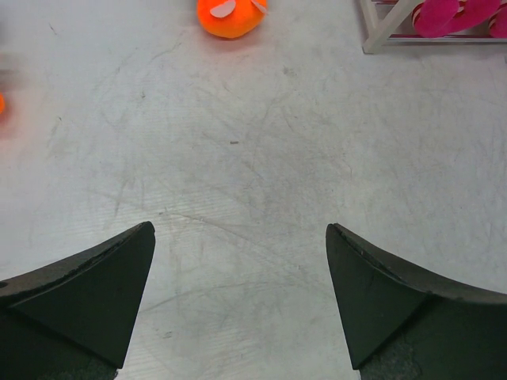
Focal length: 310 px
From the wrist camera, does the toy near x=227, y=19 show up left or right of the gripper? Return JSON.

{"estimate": "left"}

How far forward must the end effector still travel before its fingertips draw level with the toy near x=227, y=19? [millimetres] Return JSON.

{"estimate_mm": 302}

